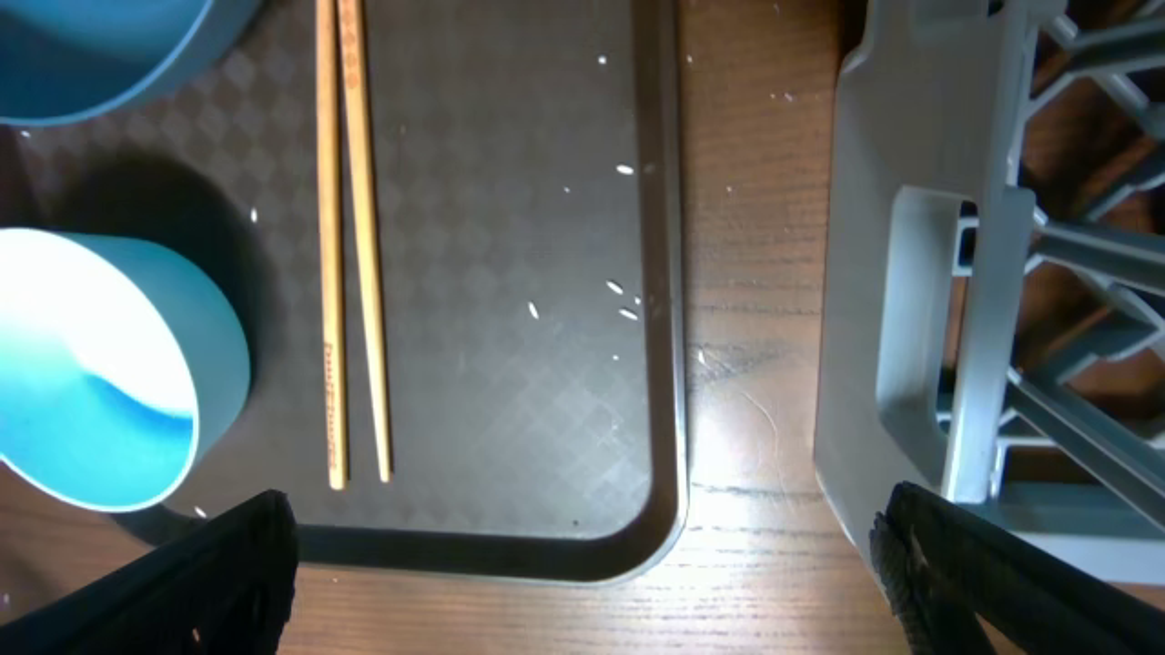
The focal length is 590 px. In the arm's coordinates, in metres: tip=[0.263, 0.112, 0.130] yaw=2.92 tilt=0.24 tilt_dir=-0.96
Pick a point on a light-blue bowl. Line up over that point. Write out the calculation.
Light-blue bowl: pixel (95, 53)
Where the gripper would land: (644, 321)
Gap right in the image ≈ -0.217 m
Gap up in the image ≈ 0.100 m
Image right, in the arm's axes = (cos(yaw), sin(yaw)) = (cos(2.92), sin(2.92)) = (-0.976, 0.220)
Image up, in the arm's axes = (-sin(yaw), cos(yaw)) = (-0.220, -0.976)
Move = gap right · image right + gap up · image up = -0.217 · (-0.976, 0.220) + 0.100 · (-0.220, -0.976) = (0.190, -0.145) m
Target = tip + move = (0.263, 0.112) + (0.190, -0.145) = (0.453, -0.033) m
Distance to move = √(0.190² + (-0.145)²) = 0.239 m
Lined up before the move (within 0.02 m)? 0.239 ≥ 0.02, so no
